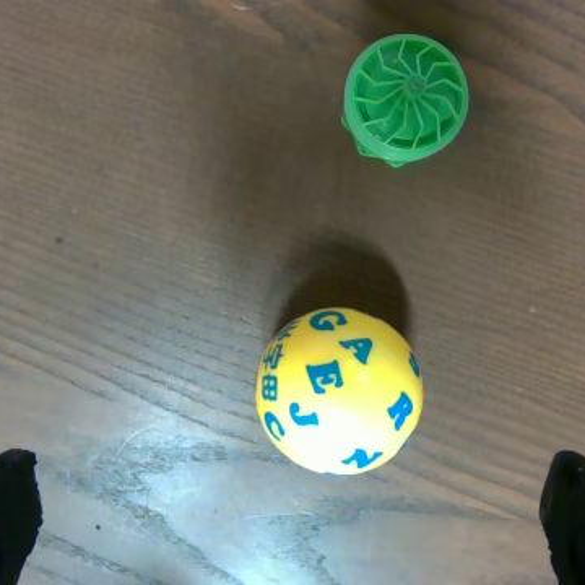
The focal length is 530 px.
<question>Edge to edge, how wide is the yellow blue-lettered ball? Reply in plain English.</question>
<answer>Best guess: 0.061 meters.</answer>
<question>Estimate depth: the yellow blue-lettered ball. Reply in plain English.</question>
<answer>Its depth is about 0.183 meters.</answer>
